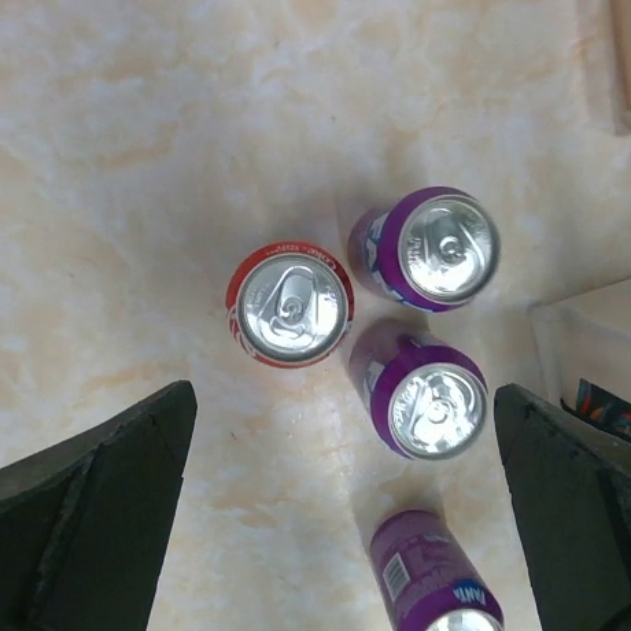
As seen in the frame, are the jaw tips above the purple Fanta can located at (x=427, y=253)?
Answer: No.
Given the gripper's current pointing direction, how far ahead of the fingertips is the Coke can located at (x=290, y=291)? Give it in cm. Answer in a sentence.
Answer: The forward distance from the fingertips along the tool axis to the Coke can located at (x=290, y=291) is 9.7 cm.
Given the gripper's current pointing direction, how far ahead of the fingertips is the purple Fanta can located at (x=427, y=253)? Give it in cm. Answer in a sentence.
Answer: The forward distance from the fingertips along the tool axis to the purple Fanta can located at (x=427, y=253) is 11.8 cm.
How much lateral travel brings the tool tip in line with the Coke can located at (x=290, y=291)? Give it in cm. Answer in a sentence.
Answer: With respect to the gripper tips, the lateral displacement of the Coke can located at (x=290, y=291) is 2.6 cm to the left.
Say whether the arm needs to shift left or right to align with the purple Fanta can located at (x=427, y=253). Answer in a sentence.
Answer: To grasp the purple Fanta can located at (x=427, y=253), the jaws have to slide right.
